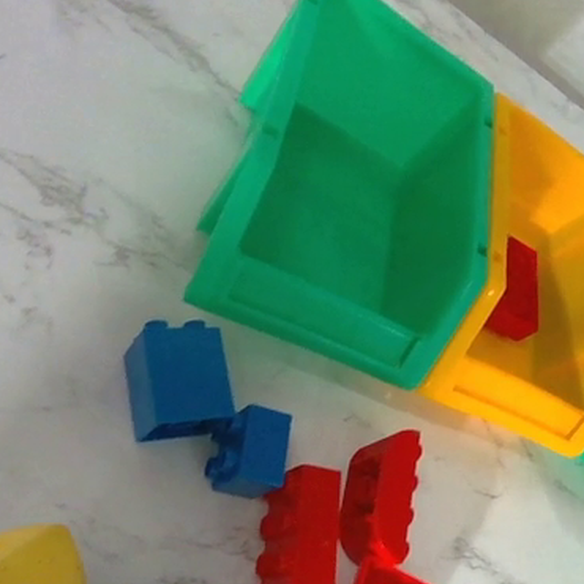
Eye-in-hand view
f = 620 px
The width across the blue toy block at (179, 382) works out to 1.5 inches.
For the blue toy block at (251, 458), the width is 1.2 inches.
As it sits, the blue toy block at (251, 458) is 1.3 inches tall.
